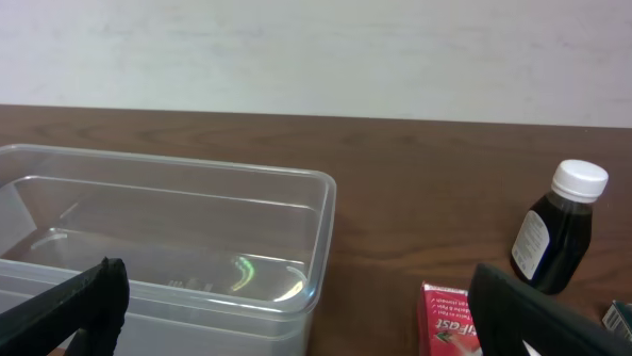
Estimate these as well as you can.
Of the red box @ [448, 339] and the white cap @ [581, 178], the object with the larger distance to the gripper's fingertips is the white cap.
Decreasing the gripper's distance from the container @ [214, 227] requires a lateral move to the left.
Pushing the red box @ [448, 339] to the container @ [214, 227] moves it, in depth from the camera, farther
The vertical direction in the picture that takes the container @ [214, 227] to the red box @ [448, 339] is down.
